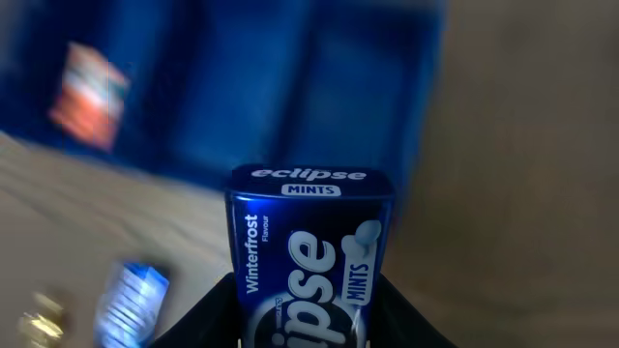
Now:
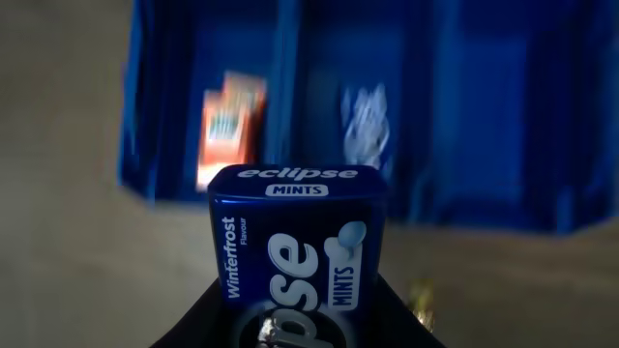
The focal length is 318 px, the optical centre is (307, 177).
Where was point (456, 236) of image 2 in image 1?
hidden
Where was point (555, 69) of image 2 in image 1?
[400, 119]
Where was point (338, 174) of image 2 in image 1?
on the gripper
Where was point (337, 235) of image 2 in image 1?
on the gripper
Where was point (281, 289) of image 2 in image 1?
moved
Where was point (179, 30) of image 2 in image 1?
[98, 34]
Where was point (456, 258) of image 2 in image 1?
hidden
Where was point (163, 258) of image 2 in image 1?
[41, 225]
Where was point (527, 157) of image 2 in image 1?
hidden
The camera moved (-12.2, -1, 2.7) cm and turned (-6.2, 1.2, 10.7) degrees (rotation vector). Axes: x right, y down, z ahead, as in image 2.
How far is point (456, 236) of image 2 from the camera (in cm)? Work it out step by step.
Same point in image 1: hidden, so can't triangulate
Depth by eye: about 25.7 cm
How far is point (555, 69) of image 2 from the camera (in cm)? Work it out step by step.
Same point in image 1: (400, 119)
Lens distortion: small
Without the rotation = (400, 119) rotated by (6.2, -1.2, -10.7) degrees = (380, 67)
Shift in x = 380 - 555 = -175 px
Pixels from centre = 380 - 307 = 73 px
Depth = (focal length * move right - pixels from centre * move ahead) / shift = (318 * (-12.2) - 73 * 2.7) / (-175) = (-3879.6 - 197.1) / (-175) = -4076.7 / (-175) = 23.3 cm
